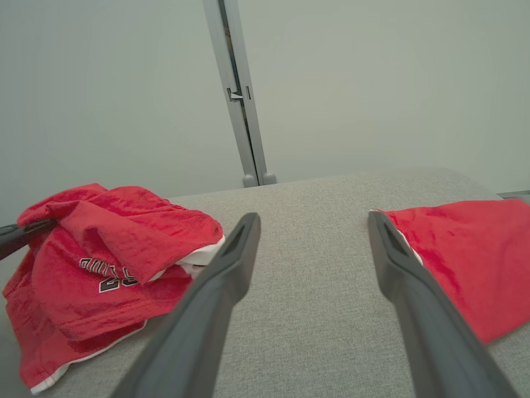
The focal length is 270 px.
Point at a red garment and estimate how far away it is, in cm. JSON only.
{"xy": [81, 294], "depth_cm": 24.9}
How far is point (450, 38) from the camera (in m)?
0.705
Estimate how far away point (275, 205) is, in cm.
45.2
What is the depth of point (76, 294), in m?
0.247
